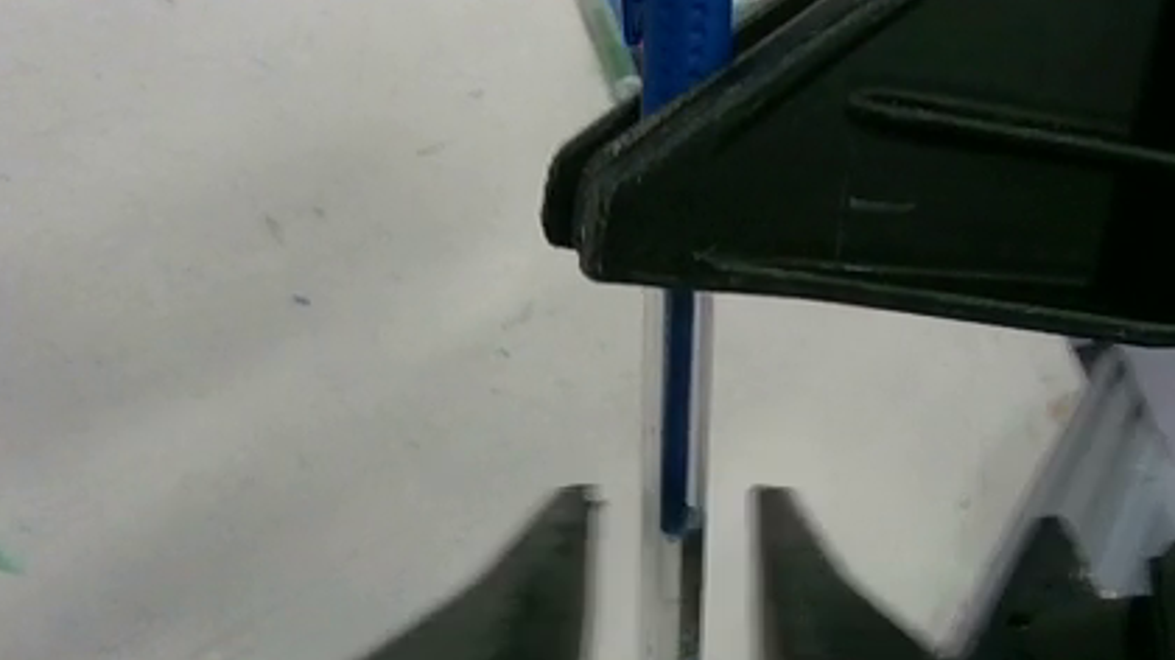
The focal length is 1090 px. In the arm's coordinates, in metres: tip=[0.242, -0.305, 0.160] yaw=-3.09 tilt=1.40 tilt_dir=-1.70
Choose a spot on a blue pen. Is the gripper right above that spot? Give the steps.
Blue pen: at (672, 378)
Going straight down, the gripper lands at: (690, 504)
Offset right in the picture ≈ -0.013 m
Offset up in the picture ≈ 0.011 m
Picture right, in the arm's axes = (cos(yaw), sin(yaw)) = (cos(-3.09), sin(-3.09)) = (-0.999, -0.052)
Picture up, in the arm's axes = (-sin(yaw), cos(yaw)) = (0.052, -0.999)
Move = offset right * picture right + offset up * picture up = -0.013 * (-0.999, -0.052) + 0.011 * (0.052, -0.999) = (0.014, -0.010) m
New position = tip + move = (0.242, -0.305) + (0.014, -0.010) = (0.256, -0.315) m
Distance to move = sqrt(0.014^2 + (-0.010)^2) = 0.017 m
Lined up (within 0.02 m)? 0.017 < 0.02, so yes
